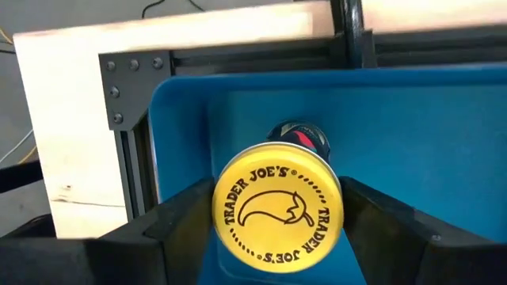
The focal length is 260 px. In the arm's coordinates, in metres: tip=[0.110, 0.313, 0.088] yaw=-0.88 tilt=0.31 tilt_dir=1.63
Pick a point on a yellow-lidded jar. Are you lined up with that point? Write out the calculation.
Yellow-lidded jar: at (276, 207)
Spot straight below the gripper: (278, 189)
Error right in the picture ≈ 0.003 m
Error up in the picture ≈ 0.000 m
Picture right, in the arm's axes = (cos(yaw), sin(yaw)) = (cos(-0.88), sin(-0.88)) = (0.637, -0.771)
Picture up, in the arm's axes = (-sin(yaw), cos(yaw)) = (0.771, 0.637)
Move = error right × picture right + error up × picture up = 0.003 × (0.637, -0.771) + 0.000 × (0.771, 0.637) = (0.002, -0.002) m
Goal = tip + move = (0.110, 0.313) + (0.002, -0.002) = (0.112, 0.311) m
Distance to move = √(0.002² + (-0.002)²) = 0.003 m
Lined up (within 0.02 m)? 0.003 < 0.02, so yes
